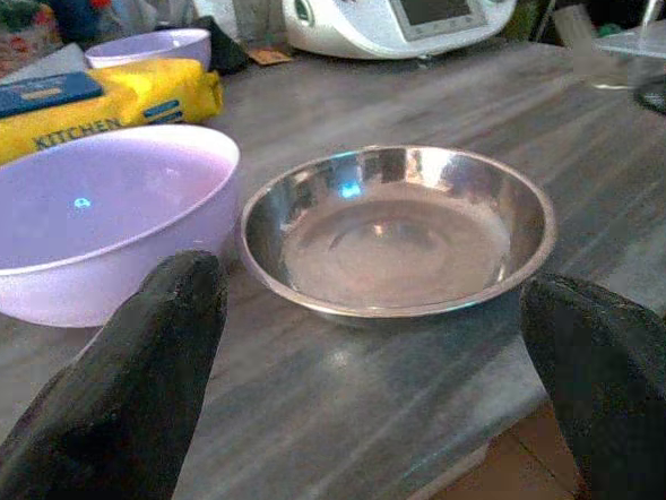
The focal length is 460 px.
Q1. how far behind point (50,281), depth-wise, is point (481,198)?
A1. 9.0 cm

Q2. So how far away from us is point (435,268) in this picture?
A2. 23.1 cm

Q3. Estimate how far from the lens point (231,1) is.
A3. 62.4 cm

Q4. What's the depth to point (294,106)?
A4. 47.0 cm

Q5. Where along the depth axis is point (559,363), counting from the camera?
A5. 8.4 cm

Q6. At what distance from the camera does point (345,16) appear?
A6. 49.8 cm

